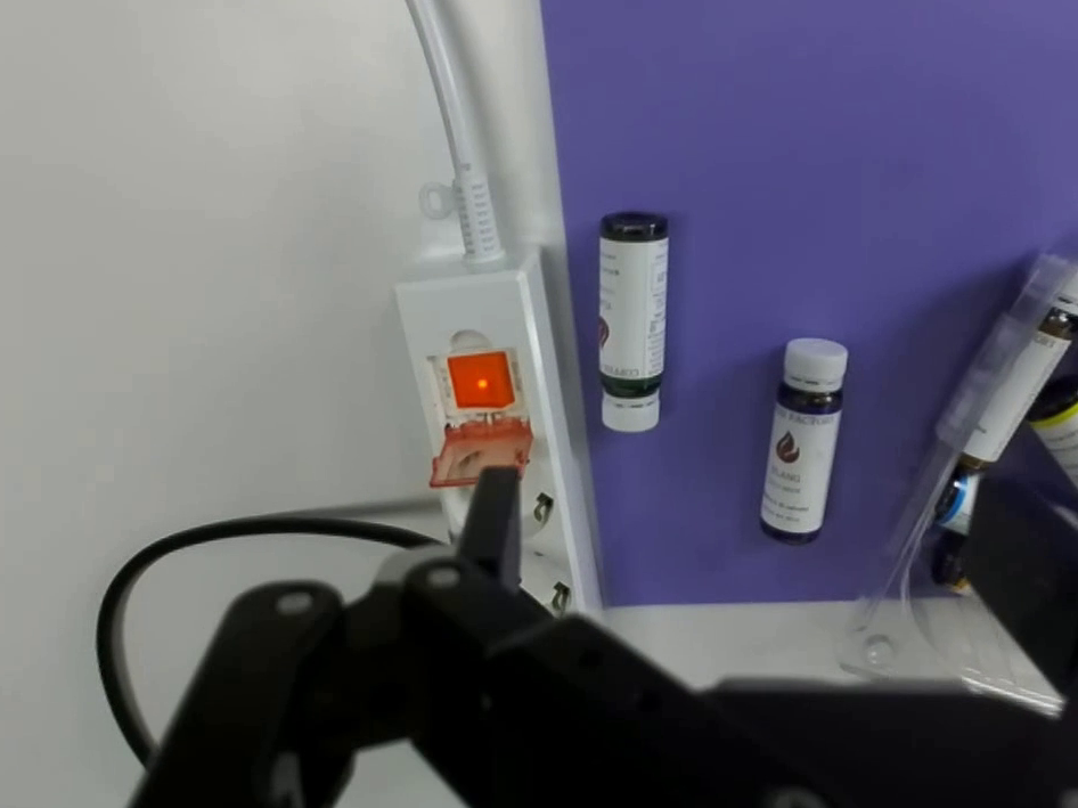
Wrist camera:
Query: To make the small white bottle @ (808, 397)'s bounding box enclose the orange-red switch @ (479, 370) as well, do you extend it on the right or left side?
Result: left
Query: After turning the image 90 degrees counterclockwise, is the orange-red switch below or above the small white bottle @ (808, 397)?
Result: below
